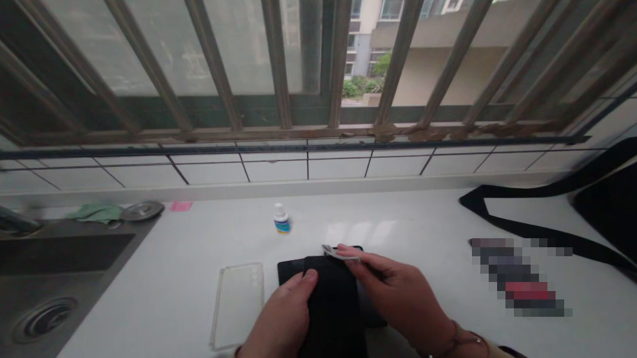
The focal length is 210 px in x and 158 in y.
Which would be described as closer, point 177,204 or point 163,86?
point 163,86

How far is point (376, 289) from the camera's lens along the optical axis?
0.747 ft

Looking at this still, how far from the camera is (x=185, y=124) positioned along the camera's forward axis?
426mm

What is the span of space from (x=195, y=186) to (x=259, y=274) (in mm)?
326

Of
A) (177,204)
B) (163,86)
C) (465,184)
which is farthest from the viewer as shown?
(465,184)

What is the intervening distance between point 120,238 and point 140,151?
0.809 feet

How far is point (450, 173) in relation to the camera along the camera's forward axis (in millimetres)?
572

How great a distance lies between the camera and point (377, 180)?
0.56 meters

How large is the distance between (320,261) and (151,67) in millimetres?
492

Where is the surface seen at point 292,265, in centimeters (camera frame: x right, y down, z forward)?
(-4.7, 21.2, 35.3)

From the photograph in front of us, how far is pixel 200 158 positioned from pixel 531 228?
0.74 meters

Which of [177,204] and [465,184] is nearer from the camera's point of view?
[177,204]

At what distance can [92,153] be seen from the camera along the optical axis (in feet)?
1.40

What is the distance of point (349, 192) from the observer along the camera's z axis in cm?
54.7

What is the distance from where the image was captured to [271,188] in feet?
1.73

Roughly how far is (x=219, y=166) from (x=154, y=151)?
12.7 centimetres

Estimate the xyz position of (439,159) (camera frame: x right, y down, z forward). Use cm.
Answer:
(31.3, -6.2, 56.1)

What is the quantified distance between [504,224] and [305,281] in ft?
1.59

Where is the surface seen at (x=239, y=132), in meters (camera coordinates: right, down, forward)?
(-0.164, -0.123, 0.443)

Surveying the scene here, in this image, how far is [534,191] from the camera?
602 millimetres

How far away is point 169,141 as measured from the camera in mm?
430

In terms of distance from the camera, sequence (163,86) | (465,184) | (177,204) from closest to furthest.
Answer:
(163,86), (177,204), (465,184)
